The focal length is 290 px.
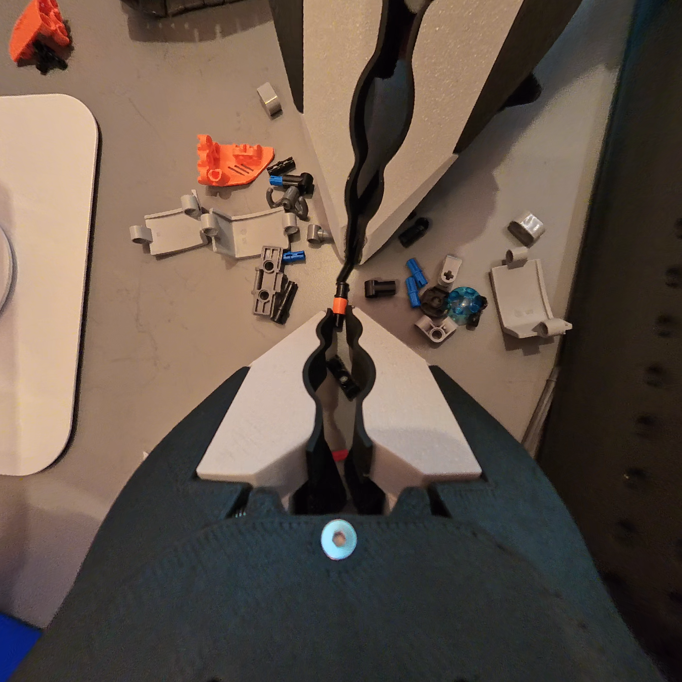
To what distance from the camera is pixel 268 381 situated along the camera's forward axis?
0.290ft

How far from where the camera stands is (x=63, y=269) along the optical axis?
168 millimetres

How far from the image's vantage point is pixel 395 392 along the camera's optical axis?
8.4 centimetres

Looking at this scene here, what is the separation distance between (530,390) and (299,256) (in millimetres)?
138

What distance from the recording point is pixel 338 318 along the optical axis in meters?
0.146

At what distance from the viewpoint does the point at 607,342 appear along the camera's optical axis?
126 millimetres

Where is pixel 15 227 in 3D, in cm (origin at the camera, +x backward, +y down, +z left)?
(-17.1, -6.8, 19.5)

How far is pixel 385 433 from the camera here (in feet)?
0.237

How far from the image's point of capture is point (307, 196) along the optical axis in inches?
6.36

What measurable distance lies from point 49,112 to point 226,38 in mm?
117

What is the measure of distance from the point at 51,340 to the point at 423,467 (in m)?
0.213

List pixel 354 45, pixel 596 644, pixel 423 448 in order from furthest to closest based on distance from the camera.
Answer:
pixel 354 45, pixel 423 448, pixel 596 644

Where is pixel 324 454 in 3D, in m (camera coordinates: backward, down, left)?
(-0.148, 0.059, 0.009)

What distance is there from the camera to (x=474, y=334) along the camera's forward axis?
14.9cm

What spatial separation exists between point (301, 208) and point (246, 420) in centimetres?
12.2

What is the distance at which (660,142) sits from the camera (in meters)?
0.128

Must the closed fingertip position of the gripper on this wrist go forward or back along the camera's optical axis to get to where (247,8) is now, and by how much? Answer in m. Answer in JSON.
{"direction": "forward", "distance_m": 0.021}

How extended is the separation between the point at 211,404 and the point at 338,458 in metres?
0.086

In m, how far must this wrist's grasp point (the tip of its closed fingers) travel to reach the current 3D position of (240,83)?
0.150

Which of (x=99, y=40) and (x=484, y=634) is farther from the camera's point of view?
(x=99, y=40)

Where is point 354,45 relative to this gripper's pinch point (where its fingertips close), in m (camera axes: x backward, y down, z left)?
(0.061, -0.078, -0.004)

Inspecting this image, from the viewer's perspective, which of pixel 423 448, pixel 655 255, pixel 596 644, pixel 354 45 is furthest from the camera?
pixel 655 255

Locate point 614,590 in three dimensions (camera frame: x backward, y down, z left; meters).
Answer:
(-0.117, 0.102, -0.112)

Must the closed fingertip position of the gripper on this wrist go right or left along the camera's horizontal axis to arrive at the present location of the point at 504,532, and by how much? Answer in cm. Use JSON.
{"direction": "right", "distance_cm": 3.1}

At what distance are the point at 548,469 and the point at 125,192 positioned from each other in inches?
10.70

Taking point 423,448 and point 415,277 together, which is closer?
point 423,448
